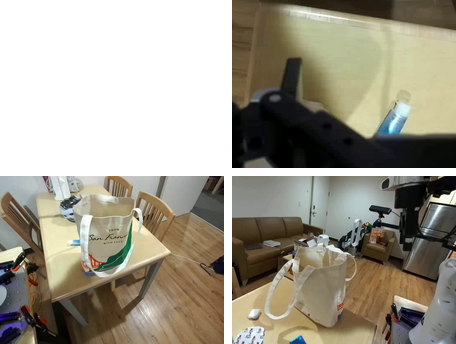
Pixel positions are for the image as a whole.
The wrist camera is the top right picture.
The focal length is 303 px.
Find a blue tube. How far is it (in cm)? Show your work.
Location: (393, 119)
Edge pixels: (388, 111), (405, 122)
Apparent size = sqrt((405 - 388)^2 + (122 - 111)^2) = 20 px
Actual size ≈ 4.4 cm
Depth = focal length * actual size / apparent size = 303 * 4.4 / 20 = 66.7 cm
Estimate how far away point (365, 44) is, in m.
0.665
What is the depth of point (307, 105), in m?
0.665
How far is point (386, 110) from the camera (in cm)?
68.5
